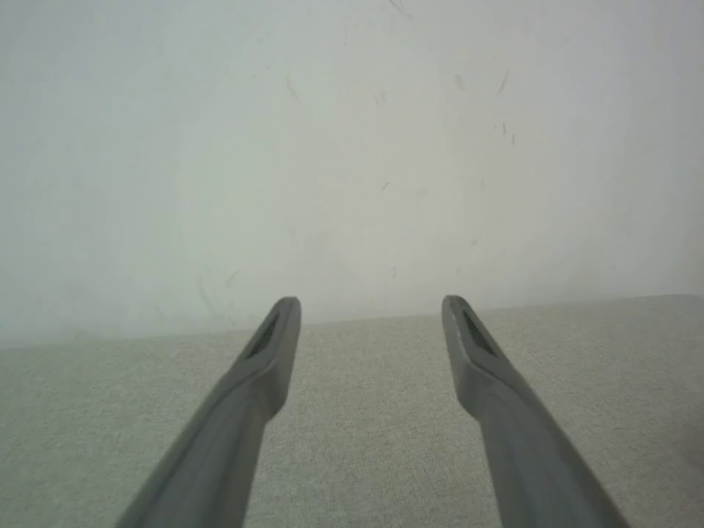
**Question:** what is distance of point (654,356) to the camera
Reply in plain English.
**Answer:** In this image, the depth of point (654,356) is roughly 34.1 centimeters.

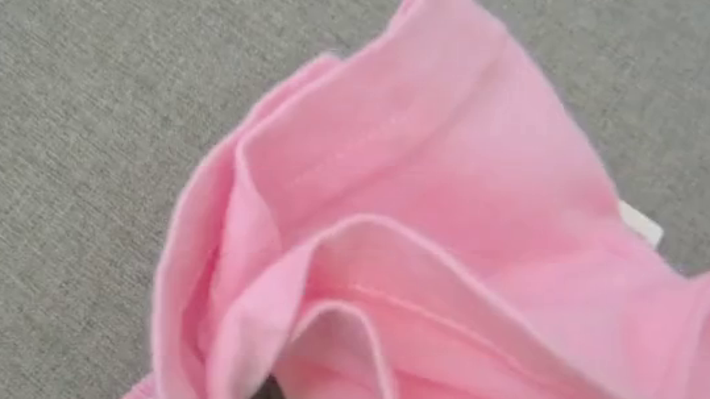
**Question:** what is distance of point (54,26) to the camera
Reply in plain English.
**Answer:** In this image, the depth of point (54,26) is roughly 17.7 centimeters.

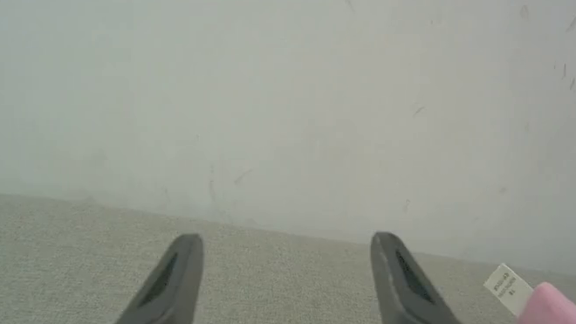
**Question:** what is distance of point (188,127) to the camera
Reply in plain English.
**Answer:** In this image, the depth of point (188,127) is roughly 53.3 centimeters.

